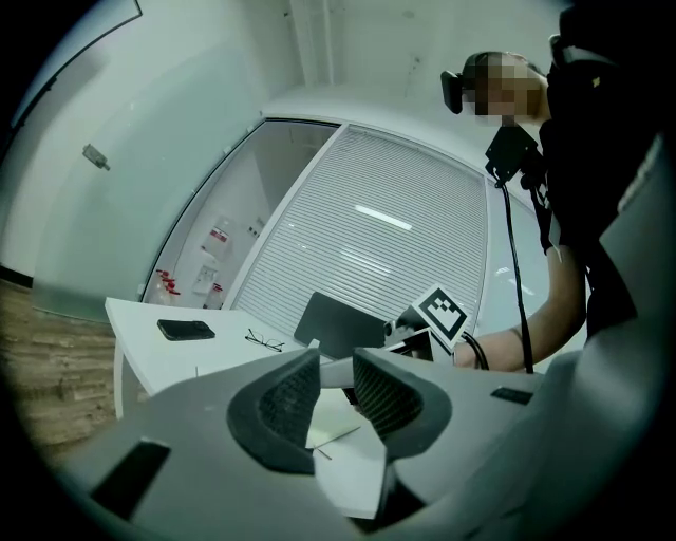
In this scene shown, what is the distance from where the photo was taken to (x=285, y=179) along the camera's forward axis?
2.352 m

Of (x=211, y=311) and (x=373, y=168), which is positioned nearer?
(x=211, y=311)

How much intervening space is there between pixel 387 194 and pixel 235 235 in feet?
5.844

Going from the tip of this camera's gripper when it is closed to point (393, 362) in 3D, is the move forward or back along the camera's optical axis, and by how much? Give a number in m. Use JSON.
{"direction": "back", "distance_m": 0.030}

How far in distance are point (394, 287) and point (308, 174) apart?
2.797ft

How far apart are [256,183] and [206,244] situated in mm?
1051

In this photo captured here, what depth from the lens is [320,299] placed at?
691 mm

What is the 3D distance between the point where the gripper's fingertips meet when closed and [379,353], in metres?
0.025

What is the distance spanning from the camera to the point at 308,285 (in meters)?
0.763

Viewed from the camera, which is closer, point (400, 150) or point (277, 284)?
point (277, 284)

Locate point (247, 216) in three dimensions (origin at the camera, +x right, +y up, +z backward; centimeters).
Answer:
(-123.8, 73.7, -199.9)

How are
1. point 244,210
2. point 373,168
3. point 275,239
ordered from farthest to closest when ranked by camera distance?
point 244,210, point 373,168, point 275,239

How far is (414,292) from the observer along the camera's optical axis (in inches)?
28.73

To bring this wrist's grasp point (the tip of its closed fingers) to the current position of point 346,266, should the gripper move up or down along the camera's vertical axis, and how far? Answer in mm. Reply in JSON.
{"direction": "up", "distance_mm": 64}

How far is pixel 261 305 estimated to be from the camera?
0.744 metres

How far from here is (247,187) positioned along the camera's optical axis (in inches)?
70.44

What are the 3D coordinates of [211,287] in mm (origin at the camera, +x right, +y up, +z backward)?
(-1474, -226, -1599)

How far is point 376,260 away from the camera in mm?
781

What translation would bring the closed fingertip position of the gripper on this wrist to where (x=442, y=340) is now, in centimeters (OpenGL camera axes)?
(9.6, -1.8, -2.3)

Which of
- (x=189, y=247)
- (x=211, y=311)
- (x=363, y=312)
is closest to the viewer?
(x=211, y=311)

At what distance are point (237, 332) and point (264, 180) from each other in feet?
7.407

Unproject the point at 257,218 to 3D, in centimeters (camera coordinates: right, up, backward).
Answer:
(-119.7, 76.6, -220.6)

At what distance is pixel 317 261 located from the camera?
793 millimetres

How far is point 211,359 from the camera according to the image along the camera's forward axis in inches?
10.28

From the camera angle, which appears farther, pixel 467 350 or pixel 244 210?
pixel 244 210

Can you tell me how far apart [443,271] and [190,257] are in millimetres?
2226

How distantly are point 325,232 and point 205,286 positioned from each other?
1.610 m
